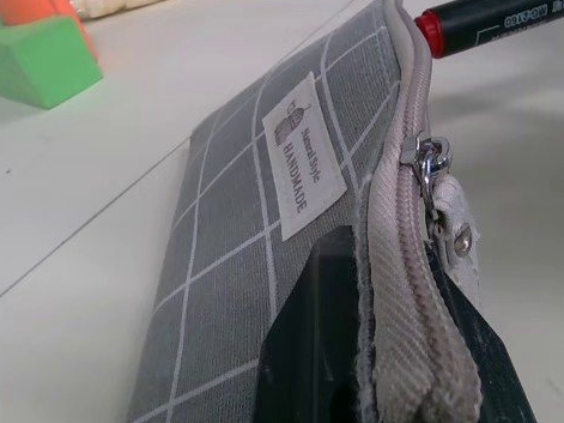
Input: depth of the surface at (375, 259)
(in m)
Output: 0.07
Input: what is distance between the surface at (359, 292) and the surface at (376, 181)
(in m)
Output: 0.02
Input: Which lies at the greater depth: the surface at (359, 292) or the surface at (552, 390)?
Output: surface at (552, 390)
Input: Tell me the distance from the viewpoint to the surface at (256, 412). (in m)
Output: 0.06
